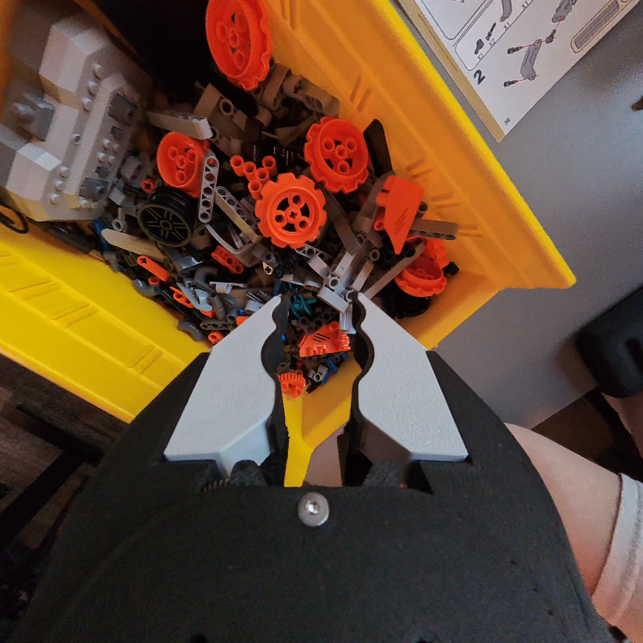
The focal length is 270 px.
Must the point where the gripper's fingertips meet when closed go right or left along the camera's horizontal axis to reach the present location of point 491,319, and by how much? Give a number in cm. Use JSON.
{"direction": "right", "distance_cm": 15.9}

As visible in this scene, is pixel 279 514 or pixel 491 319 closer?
pixel 279 514

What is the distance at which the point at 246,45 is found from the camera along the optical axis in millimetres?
140

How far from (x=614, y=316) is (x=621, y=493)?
14.5 cm

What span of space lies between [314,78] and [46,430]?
1557 millimetres

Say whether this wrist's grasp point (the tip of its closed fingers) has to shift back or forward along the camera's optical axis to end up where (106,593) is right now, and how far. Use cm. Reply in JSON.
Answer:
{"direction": "back", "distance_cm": 11.2}

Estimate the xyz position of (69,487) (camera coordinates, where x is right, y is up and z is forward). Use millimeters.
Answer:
(-1137, -747, 1217)

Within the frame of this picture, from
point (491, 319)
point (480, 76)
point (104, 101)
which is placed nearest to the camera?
point (104, 101)

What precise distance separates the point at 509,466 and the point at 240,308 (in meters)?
0.179

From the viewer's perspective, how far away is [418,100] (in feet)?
0.364

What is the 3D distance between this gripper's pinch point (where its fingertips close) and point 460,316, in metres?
0.108

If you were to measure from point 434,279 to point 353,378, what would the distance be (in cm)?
10.0

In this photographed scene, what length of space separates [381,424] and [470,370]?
24.4 centimetres

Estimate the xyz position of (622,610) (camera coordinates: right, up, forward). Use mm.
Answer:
(198, -190, 177)

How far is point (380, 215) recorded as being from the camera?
0.533 ft

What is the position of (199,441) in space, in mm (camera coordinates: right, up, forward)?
(-30, -29, 66)

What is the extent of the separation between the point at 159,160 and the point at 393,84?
138 mm

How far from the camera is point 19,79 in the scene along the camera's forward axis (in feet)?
0.407

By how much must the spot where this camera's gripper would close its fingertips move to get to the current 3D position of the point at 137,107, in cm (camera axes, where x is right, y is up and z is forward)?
(-10.7, 11.2, 0.6)

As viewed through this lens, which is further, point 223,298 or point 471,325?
point 471,325

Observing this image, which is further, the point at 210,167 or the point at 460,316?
the point at 460,316

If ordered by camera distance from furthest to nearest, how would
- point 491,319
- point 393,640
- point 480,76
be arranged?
1. point 491,319
2. point 480,76
3. point 393,640

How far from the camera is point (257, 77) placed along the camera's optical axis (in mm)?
144

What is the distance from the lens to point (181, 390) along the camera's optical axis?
8.0 centimetres

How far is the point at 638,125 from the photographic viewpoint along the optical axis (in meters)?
0.198

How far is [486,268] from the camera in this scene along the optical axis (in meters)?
0.178

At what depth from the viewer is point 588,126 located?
19.7 cm
